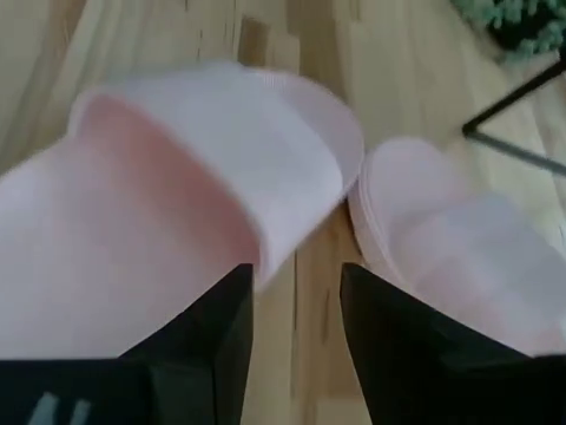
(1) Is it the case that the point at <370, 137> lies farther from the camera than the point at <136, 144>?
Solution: Yes.
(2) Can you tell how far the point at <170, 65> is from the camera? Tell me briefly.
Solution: The depth of the point at <170, 65> is 214 millimeters.
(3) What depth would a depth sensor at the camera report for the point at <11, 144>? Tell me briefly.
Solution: The camera is separated from the point at <11, 144> by 159 millimeters.
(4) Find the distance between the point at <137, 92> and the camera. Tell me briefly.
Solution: Measured from the camera, the point at <137, 92> is 130 millimeters away.
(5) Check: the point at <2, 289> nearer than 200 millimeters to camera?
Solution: Yes.
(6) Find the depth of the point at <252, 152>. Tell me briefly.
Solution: From where the picture was taken, the point at <252, 152> is about 140 millimeters away.
